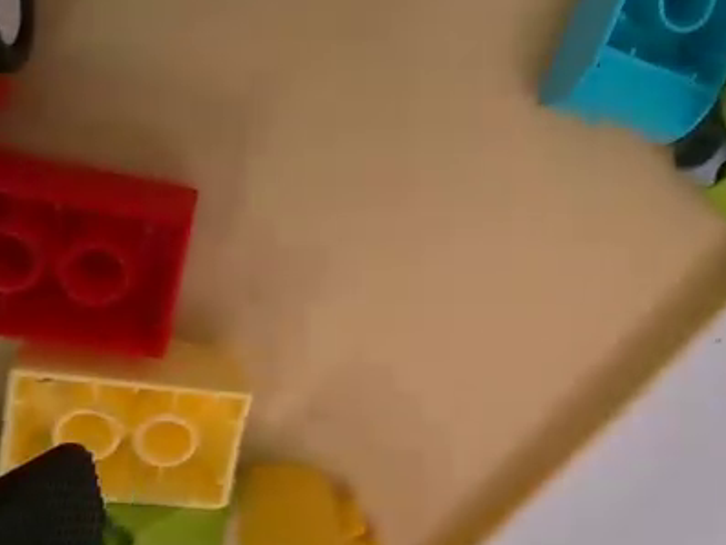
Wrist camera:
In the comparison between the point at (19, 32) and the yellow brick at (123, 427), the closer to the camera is the point at (19, 32).
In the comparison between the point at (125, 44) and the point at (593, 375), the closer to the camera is the point at (125, 44).
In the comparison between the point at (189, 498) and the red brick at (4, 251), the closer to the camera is the red brick at (4, 251).
